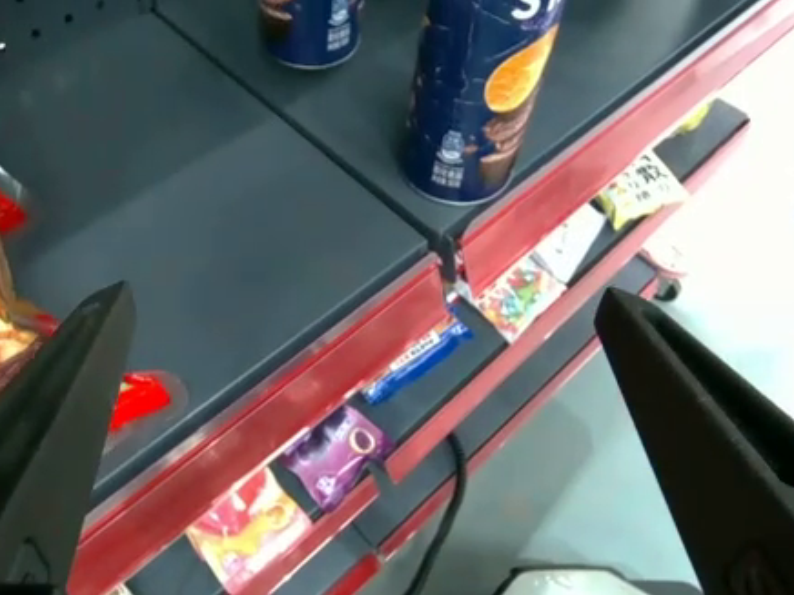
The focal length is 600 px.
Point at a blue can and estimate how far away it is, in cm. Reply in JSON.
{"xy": [490, 31], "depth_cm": 26.0}
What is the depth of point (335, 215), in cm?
34.3
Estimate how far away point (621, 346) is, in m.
0.120
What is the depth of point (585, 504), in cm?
120.2
